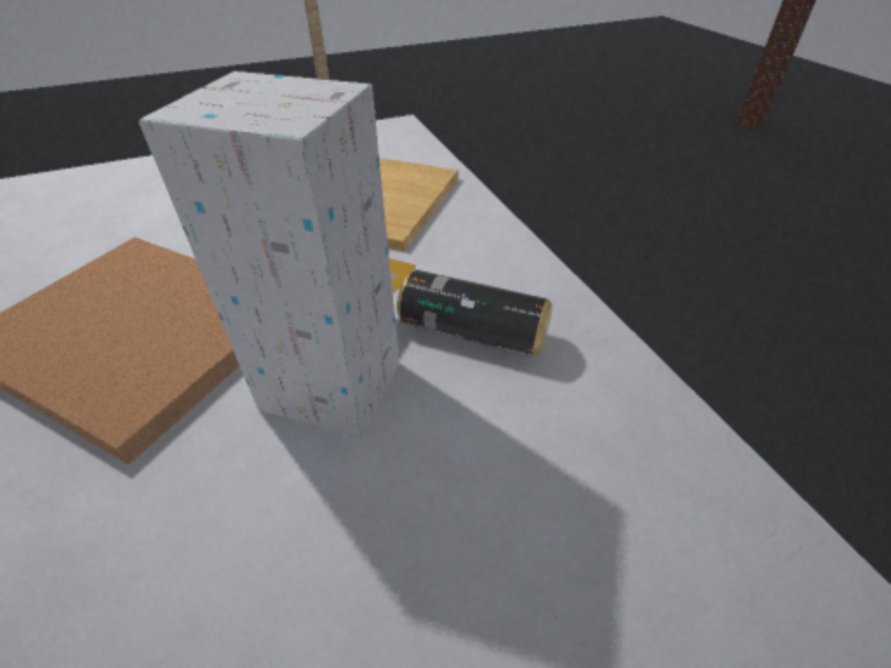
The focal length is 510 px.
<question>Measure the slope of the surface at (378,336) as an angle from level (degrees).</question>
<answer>90</answer>
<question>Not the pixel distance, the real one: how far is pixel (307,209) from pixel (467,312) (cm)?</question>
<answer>20.3</answer>
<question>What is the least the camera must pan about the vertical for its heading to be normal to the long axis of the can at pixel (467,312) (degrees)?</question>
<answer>21</answer>
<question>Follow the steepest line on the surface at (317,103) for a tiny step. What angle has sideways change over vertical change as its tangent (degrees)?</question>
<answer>90</answer>
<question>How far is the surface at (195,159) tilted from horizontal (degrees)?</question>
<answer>90</answer>
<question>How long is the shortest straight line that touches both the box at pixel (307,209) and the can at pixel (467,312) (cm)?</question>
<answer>3.3</answer>
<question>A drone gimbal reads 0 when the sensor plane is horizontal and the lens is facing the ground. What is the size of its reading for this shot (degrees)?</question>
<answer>47</answer>
